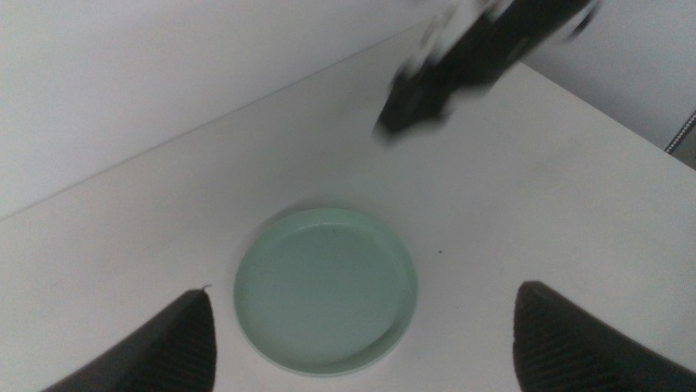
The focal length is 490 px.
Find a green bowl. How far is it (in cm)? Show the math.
Pixel: (327, 288)
Endpoints: (234, 292), (415, 292)
Size in pixels = 415 - 234 = 181 px
Actual size ≈ 19.4 cm
Distance from the camera = focal length × actual size / size in pixels = 490 × 19.4 / 181 = 52.5 cm
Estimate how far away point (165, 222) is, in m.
0.600
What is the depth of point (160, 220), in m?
0.602
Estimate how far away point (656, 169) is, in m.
0.673
